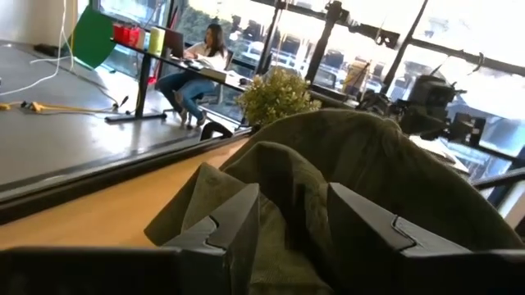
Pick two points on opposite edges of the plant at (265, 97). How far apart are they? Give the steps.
Actual size ≈ 15.1 cm
Edge pixels: (241, 105), (307, 85)
Size in pixels = √((307 − 241)² + (105 − 85)²) = 69 px
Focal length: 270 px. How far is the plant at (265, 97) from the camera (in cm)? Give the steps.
Distance = focal length × actual size ÷ size in pixels = 270 × 15.1 ÷ 69 = 59.1 cm
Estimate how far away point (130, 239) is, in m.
0.311
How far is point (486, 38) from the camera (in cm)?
268.4
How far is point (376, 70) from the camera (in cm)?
145.7
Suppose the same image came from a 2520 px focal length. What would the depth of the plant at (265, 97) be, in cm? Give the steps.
Distance = focal length × actual size ÷ size in pixels = 2520 × 15.1 ÷ 69 = 551.5 cm
